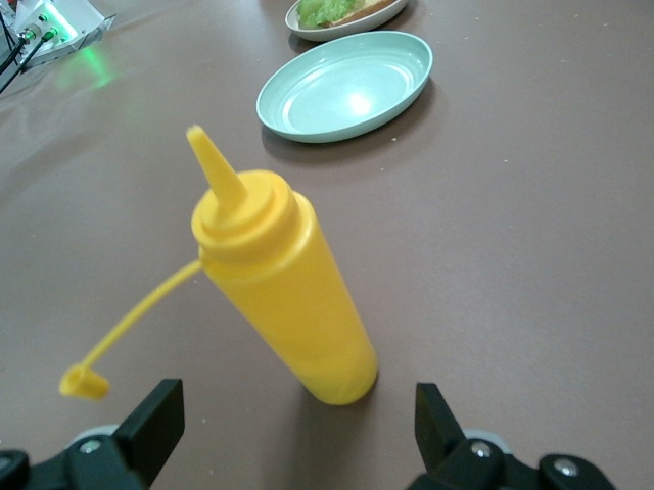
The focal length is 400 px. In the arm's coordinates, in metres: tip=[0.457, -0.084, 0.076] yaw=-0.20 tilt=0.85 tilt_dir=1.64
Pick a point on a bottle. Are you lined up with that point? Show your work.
Bottle: pixel (286, 296)
Spot straight below the gripper: (351, 438)
Offset right in the image ≈ 0.007 m, after correcting for the viewing angle (in raw pixels, the point is left of the landing spot)
Offset up in the image ≈ 0.020 m
Image right, in the arm's axes = (cos(yaw), sin(yaw)) = (cos(-0.20), sin(-0.20)) = (0.980, -0.199)
Image up, in the arm's axes = (-sin(yaw), cos(yaw)) = (0.199, 0.980)
Move = offset right × image right + offset up × image up = 0.007 × (0.980, -0.199) + 0.020 × (0.199, 0.980) = (0.011, 0.018) m
Target = tip + move = (0.457, -0.084) + (0.011, 0.018) = (0.468, -0.066) m
Distance to move = √(0.011² + 0.018²) = 0.021 m
Lined up (within 0.02 m)? 0.021 ≥ 0.02, so no
